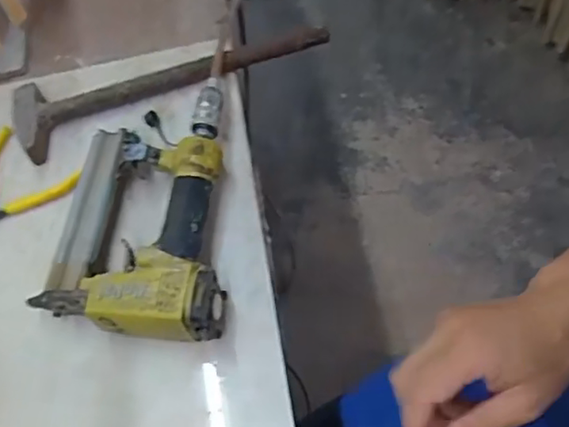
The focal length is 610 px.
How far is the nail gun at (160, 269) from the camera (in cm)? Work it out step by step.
Opposite edges: (206, 85), (204, 341)
Real size ≈ 21.5 cm
Size in the image = √((206 - 204)² + (341 - 85)²) = 256 px
Depth = focal length · real size / size in the image = 610 · 21.5 / 256 = 51.2 cm
